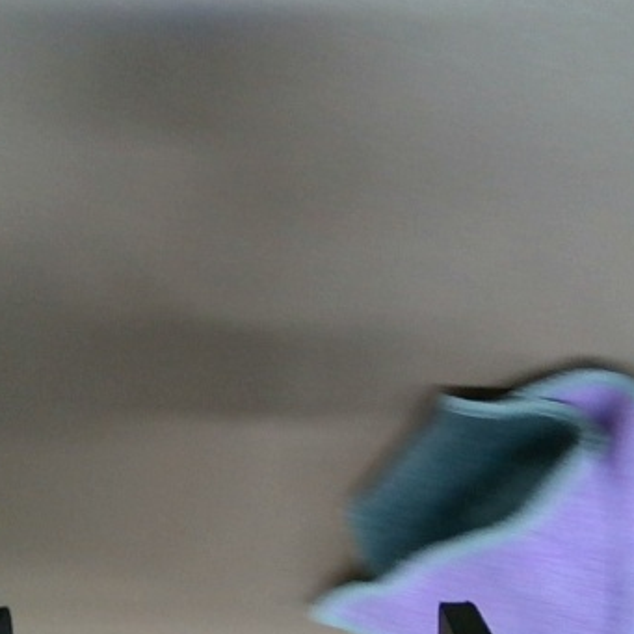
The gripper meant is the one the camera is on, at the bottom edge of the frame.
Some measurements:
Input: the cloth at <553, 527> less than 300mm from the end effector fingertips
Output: yes
